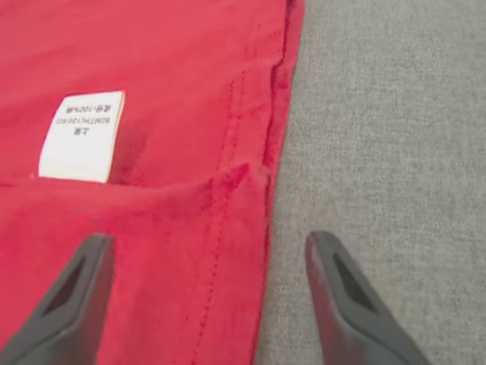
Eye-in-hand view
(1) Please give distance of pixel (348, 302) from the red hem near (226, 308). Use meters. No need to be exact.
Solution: 0.06 m
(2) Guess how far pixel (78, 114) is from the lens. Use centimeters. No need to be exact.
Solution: 18 cm
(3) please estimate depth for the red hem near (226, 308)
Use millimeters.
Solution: 137 mm
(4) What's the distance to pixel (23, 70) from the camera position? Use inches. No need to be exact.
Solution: 10 in
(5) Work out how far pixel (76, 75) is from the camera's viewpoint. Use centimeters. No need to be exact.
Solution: 23 cm
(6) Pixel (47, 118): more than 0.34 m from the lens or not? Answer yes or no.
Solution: no
